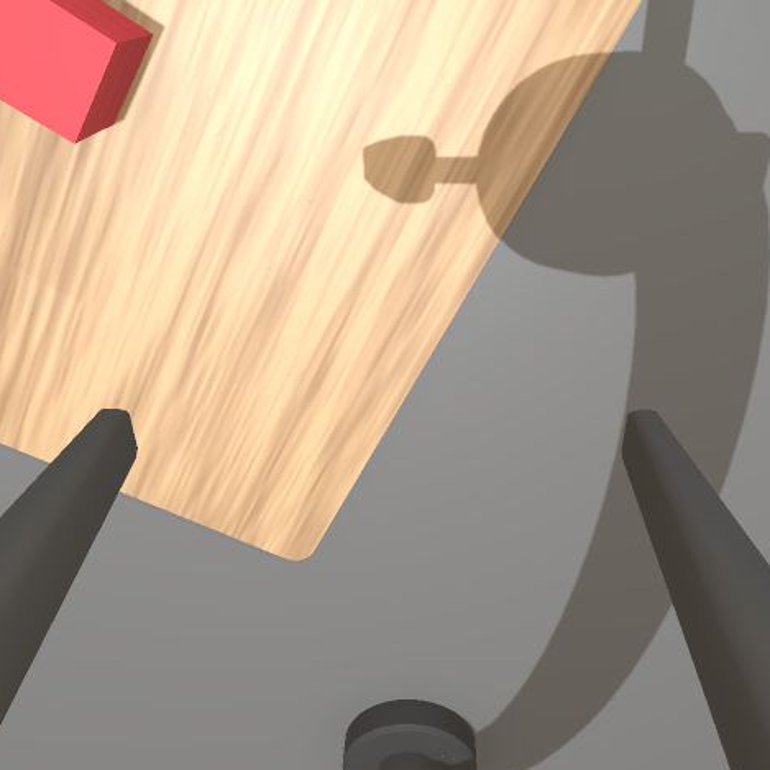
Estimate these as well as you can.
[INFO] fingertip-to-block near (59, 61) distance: 21.9 cm
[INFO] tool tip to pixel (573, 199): 22.8 cm
